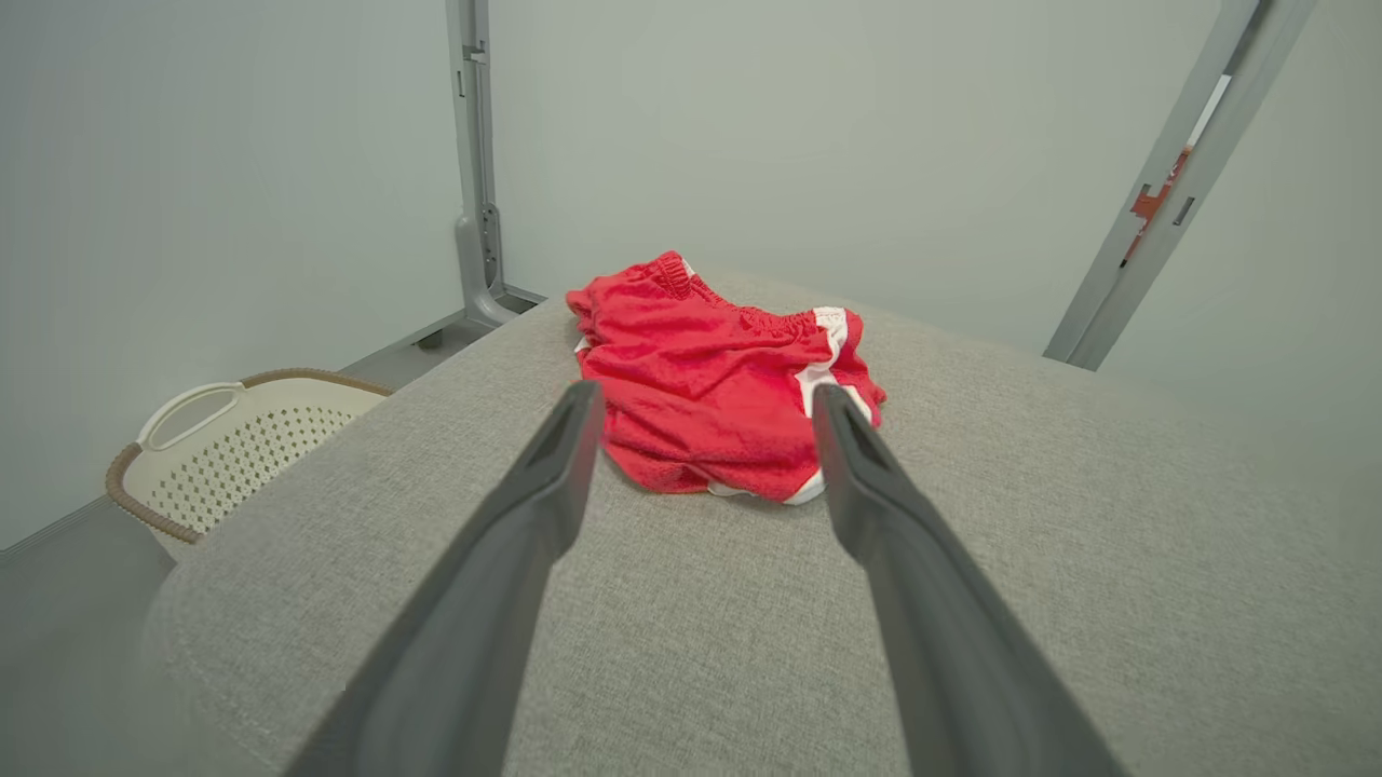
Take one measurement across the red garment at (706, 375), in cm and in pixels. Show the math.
True size ≈ 18.7 cm
Edges: (580, 364), (882, 391)
Apparent size = sqrt((882 - 580)^2 + (391 - 364)^2) = 303 px
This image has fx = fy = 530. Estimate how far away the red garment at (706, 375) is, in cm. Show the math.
Depth = focal length * true size / apparent size = 530 * 18.7 / 303 = 32.7 cm
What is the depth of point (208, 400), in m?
0.58
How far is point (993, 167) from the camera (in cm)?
66.7
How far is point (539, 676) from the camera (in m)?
0.20
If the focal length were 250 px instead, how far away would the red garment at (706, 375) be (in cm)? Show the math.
Depth = focal length * true size / apparent size = 250 * 18.7 / 303 = 15.4 cm
